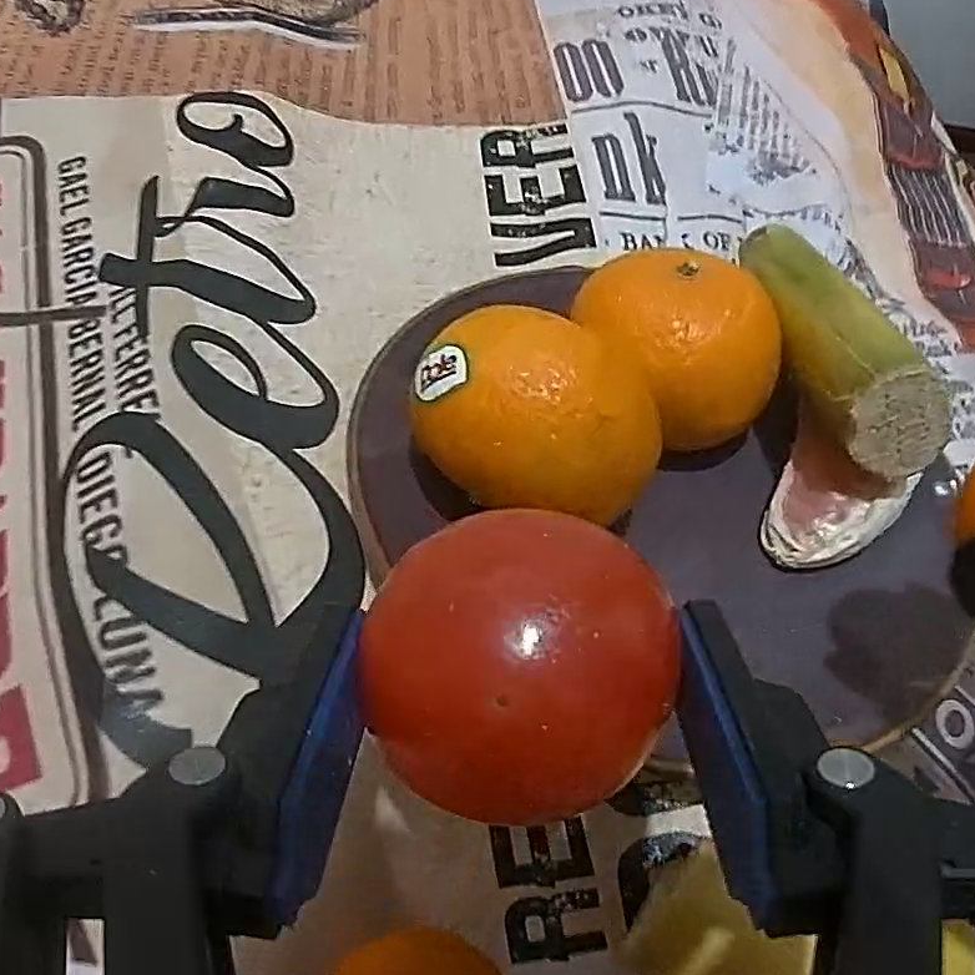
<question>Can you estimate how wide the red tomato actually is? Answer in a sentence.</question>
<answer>From the image, the width of the red tomato is estimated at 4.4 cm.</answer>
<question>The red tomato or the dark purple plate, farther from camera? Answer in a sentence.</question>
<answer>Of the pair the red tomato and the dark purple plate, the one farther out is the dark purple plate.</answer>
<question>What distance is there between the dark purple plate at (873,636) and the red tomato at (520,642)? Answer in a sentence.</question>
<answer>Measured point to point, the dark purple plate at (873,636) and the red tomato at (520,642) are 13.9 cm apart.</answer>
